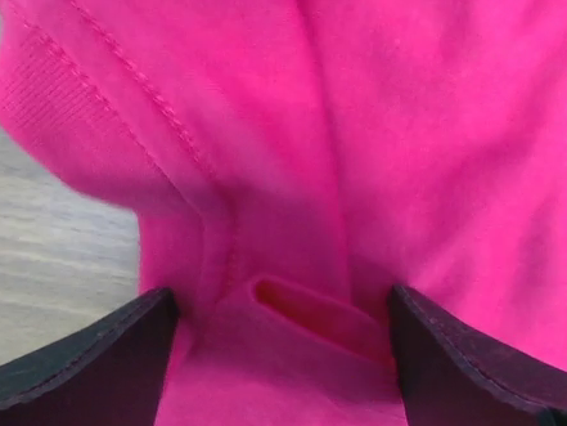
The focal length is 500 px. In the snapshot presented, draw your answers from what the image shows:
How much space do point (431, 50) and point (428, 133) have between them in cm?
2.0

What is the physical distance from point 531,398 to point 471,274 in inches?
3.17

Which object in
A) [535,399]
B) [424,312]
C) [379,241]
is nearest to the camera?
[535,399]

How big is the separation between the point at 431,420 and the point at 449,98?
7.8 cm

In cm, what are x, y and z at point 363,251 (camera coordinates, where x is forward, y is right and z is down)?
(14.2, 2.3, 1.1)

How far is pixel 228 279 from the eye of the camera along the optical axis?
142 mm

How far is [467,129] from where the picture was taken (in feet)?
0.429

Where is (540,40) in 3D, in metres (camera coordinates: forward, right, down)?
(0.124, 0.064, -0.043)

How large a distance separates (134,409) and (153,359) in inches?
0.65

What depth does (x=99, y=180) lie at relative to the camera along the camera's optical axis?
0.134 m

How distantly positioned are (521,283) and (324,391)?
0.067 meters

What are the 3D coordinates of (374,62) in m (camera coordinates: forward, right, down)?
(0.126, 0.023, -0.037)

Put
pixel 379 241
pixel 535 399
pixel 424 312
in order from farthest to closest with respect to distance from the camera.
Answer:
pixel 379 241 → pixel 424 312 → pixel 535 399

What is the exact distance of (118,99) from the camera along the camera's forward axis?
12.4 centimetres

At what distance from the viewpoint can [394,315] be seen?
138mm

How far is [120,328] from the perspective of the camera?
10.7 centimetres

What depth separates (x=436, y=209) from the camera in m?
0.137

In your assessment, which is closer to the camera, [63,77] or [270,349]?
[63,77]

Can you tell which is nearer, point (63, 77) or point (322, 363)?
point (63, 77)

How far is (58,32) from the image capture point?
0.119 meters

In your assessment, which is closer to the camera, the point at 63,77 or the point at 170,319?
the point at 63,77

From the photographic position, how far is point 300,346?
14.4 centimetres

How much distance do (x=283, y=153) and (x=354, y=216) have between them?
0.027 m
